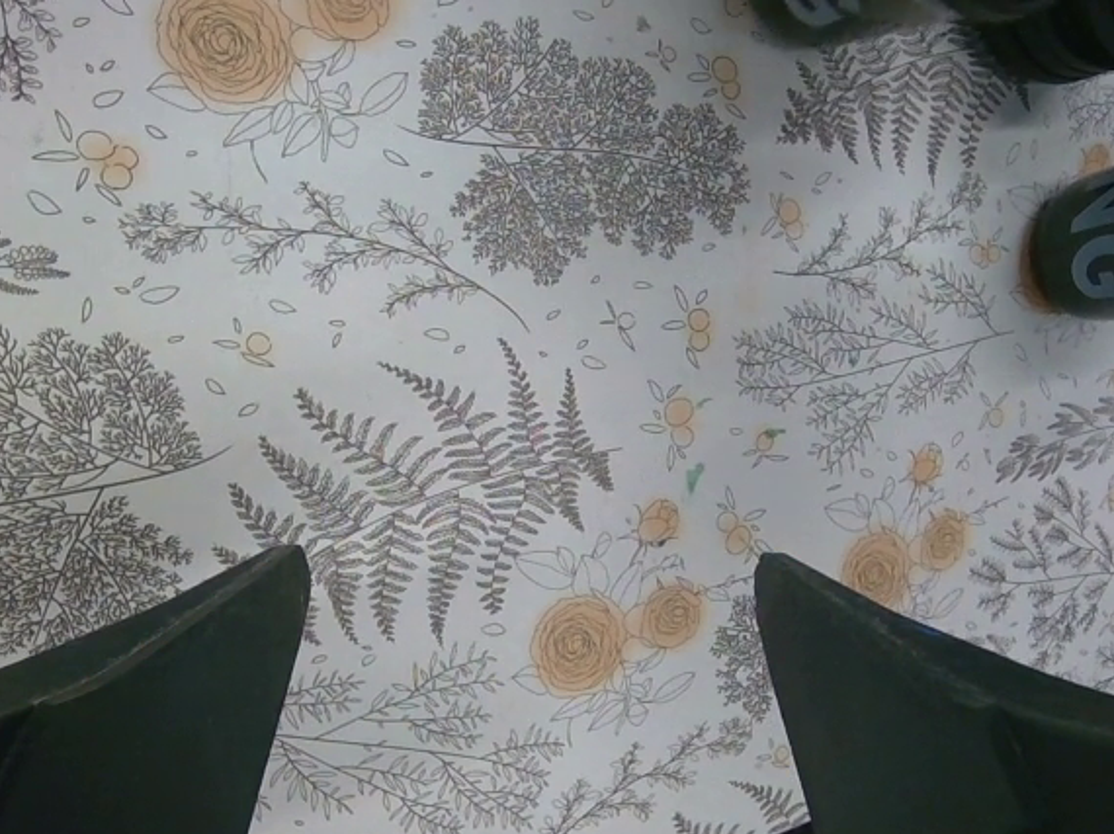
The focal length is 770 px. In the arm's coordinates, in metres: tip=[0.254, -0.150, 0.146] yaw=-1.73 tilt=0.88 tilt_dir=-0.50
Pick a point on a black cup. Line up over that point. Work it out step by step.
Black cup: at (1105, 235)
Going straight down, the gripper lands at: (396, 505)
Gap right in the picture ≈ 0.286 m
Gap up in the picture ≈ 0.109 m
Picture right, in the arm's axes = (cos(yaw), sin(yaw)) = (cos(-1.73), sin(-1.73)) = (-0.159, -0.987)
Picture up, in the arm's axes = (-sin(yaw), cos(yaw)) = (0.987, -0.159)
Move = gap right * picture right + gap up * picture up = 0.286 * (-0.159, -0.987) + 0.109 * (0.987, -0.159) = (0.062, -0.300) m
Goal = tip + move = (0.254, -0.150) + (0.062, -0.300) = (0.316, -0.450) m
Length of the move = sqrt(0.062^2 + (-0.300)^2) = 0.306 m
Lined up before the move (within 0.02 m)? 0.306 >= 0.02, so no
